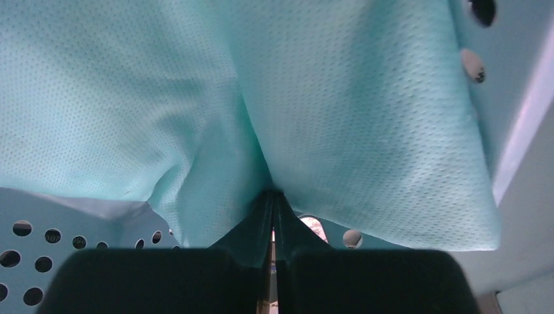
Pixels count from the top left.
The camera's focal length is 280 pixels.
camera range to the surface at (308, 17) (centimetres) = 8
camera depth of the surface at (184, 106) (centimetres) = 12
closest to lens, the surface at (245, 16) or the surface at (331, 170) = surface at (245, 16)
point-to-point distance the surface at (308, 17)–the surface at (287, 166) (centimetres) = 6
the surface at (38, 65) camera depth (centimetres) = 9
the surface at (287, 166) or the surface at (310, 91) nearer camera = surface at (310, 91)
